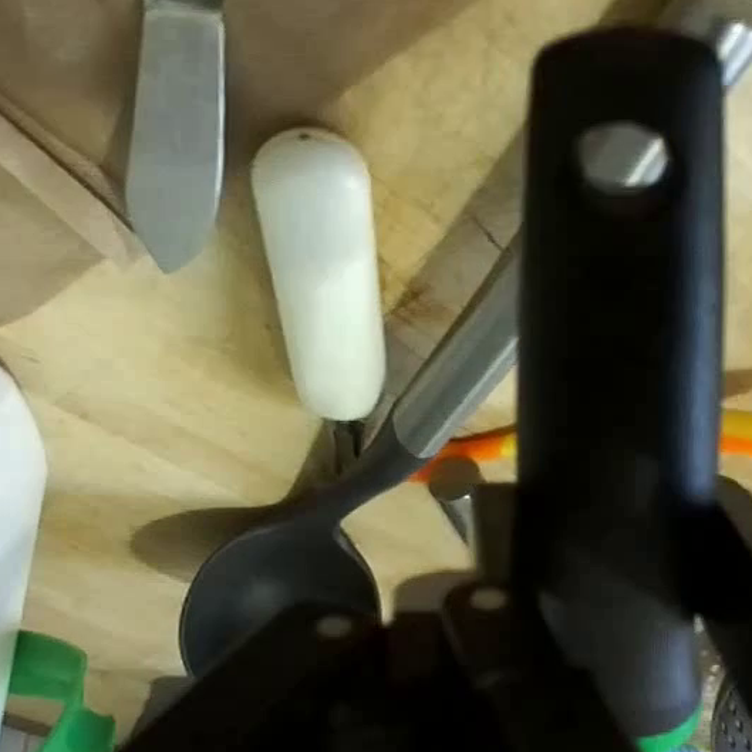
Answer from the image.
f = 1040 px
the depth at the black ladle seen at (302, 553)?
approx. 16.7 inches

